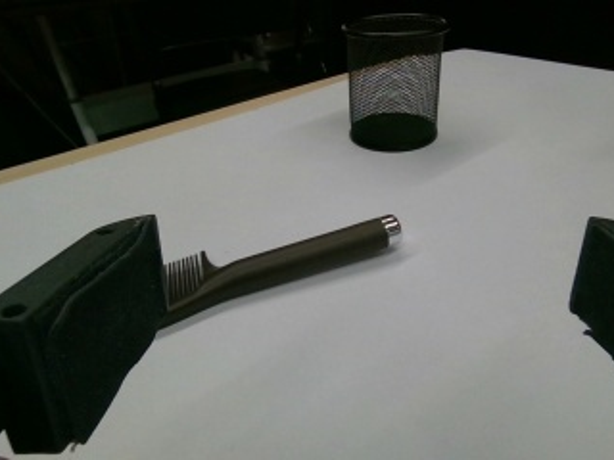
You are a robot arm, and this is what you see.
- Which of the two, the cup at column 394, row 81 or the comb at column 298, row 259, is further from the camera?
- The cup.
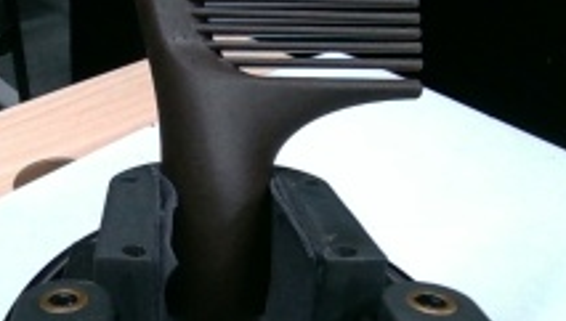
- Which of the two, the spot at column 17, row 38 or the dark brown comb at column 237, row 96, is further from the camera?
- The spot at column 17, row 38.
